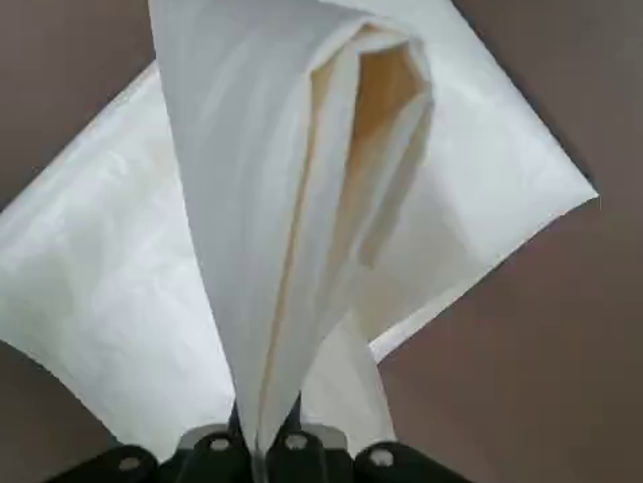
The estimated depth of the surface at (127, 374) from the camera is 362 mm.
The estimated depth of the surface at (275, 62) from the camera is 115 mm.
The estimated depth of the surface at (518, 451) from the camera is 388 mm.
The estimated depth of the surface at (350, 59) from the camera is 113 mm.
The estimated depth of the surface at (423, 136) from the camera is 181 mm.
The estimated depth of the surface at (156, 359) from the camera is 358 mm.
